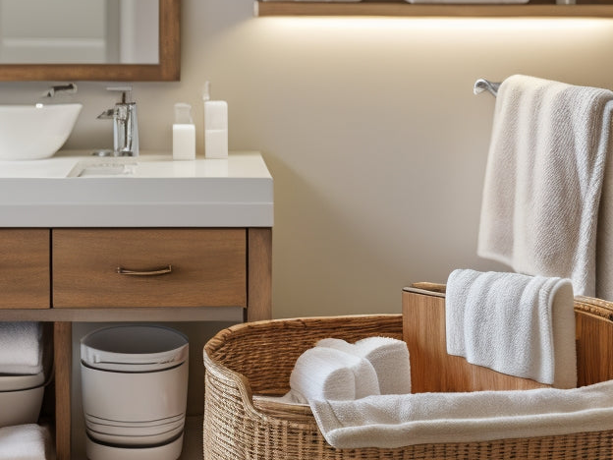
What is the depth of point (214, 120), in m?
2.566
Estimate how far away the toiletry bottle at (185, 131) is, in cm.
254.7
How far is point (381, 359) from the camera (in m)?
2.084
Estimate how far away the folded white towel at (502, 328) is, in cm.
192.9
